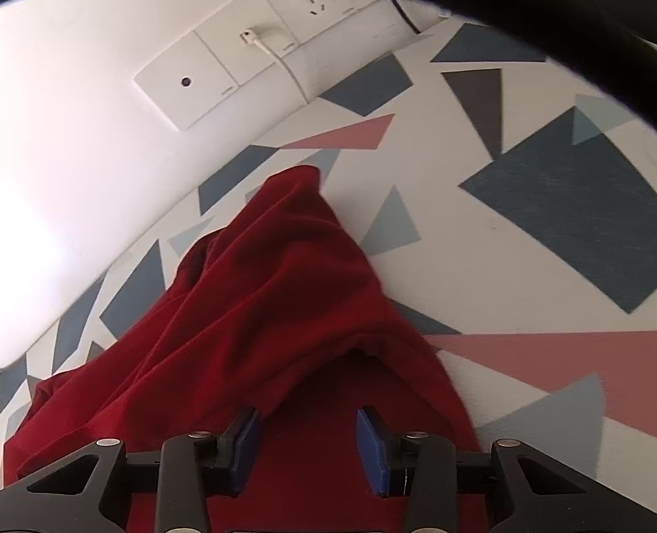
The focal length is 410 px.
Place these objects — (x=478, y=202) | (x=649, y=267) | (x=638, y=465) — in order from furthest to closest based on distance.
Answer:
(x=478, y=202), (x=649, y=267), (x=638, y=465)

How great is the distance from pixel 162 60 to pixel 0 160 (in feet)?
0.700

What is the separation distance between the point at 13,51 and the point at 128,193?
22.2 centimetres

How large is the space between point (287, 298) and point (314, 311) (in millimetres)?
14

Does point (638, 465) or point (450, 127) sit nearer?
point (638, 465)

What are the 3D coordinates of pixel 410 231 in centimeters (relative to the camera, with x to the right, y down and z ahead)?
(4.8, -2.1, 24.0)

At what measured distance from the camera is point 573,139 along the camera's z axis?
0.221 meters

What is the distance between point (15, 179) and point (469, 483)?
50.6 cm

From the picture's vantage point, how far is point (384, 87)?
37.5 cm

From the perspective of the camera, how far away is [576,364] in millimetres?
146

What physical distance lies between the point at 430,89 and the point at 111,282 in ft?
1.244

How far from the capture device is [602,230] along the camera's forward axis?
17.6 cm

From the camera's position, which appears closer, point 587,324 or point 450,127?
point 587,324

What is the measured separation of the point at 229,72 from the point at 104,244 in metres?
0.248

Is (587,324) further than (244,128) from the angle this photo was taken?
No

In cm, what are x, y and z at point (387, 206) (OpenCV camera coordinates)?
(3.8, -3.9, 26.4)

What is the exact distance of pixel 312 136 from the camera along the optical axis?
381 mm

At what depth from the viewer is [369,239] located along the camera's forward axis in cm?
25.3

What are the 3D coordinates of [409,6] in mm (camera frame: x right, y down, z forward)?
(97, -306, 416)

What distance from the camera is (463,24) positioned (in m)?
0.403

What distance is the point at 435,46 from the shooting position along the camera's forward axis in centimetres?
38.7

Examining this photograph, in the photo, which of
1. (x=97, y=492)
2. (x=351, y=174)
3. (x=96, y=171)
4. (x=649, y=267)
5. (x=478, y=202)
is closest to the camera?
(x=97, y=492)

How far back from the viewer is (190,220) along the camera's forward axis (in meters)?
0.404
